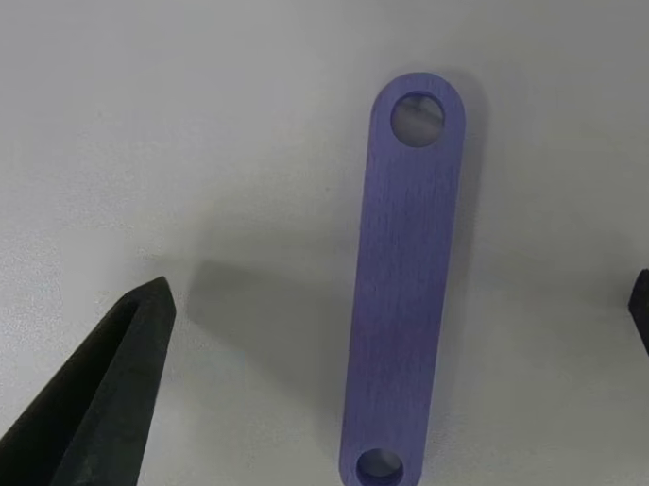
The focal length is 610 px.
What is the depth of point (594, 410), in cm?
13.2
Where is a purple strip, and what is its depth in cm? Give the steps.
Location: (409, 199)
Edge pixels: (356, 284), (444, 293)
Size in pixels = sqrt((444 - 356)^2 + (293 - 284)^2) = 88 px
Physical size ≈ 1.7 cm
Depth = focal length * physical size / size in pixels = 610 * 1.7 / 88 = 11.8 cm
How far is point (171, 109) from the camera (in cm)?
12.4
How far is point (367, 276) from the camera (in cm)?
12.2
